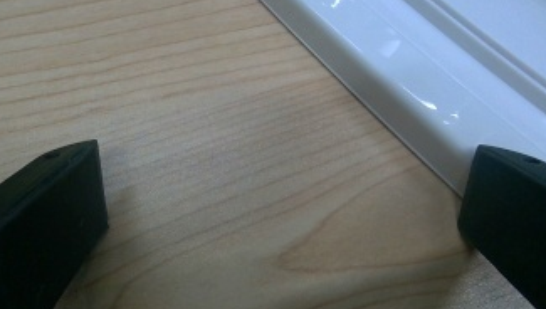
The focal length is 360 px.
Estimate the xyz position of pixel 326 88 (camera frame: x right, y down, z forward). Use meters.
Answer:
(0.017, -0.021, 0.115)

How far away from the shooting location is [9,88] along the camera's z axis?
0.350 ft

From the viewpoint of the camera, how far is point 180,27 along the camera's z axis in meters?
0.120

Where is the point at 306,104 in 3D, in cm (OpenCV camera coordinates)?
(1.0, -1.5, 11.3)

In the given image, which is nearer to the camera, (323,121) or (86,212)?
(86,212)

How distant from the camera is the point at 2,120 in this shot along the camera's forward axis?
102mm

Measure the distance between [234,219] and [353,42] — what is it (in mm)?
65

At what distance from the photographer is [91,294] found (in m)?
0.087

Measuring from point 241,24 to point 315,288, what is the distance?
0.283ft

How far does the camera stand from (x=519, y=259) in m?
0.074

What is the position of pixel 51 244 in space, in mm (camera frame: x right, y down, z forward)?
(-40, 16, 63)

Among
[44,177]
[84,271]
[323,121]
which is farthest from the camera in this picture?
[323,121]

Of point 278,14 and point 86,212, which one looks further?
point 278,14

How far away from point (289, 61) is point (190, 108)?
1.41 inches

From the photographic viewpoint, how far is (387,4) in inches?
4.92

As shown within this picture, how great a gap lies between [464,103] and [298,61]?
5.0 centimetres

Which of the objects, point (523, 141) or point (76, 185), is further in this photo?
point (523, 141)

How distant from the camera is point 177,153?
4.06 inches

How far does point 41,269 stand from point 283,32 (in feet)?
0.320

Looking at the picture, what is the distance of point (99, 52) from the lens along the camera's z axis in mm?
114

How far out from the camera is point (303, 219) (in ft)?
0.324

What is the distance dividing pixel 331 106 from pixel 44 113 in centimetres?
8.7

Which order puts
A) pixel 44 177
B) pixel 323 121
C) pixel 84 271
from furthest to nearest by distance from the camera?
pixel 323 121, pixel 84 271, pixel 44 177
